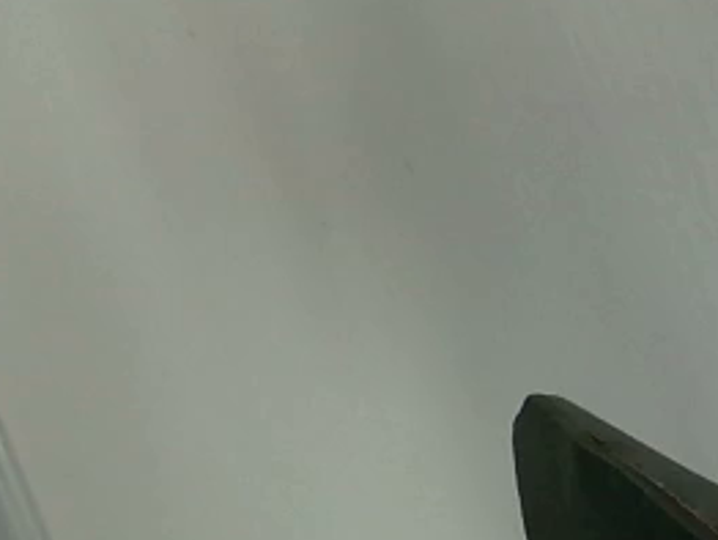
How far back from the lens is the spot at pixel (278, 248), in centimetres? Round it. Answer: 33 cm
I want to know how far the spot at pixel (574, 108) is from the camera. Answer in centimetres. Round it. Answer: 28 cm
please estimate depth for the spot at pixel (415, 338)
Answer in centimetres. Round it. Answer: 32 cm
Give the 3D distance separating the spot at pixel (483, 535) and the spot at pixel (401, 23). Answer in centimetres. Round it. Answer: 15 cm
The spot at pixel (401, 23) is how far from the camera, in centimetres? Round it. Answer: 30 cm
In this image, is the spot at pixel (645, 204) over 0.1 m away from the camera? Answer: yes
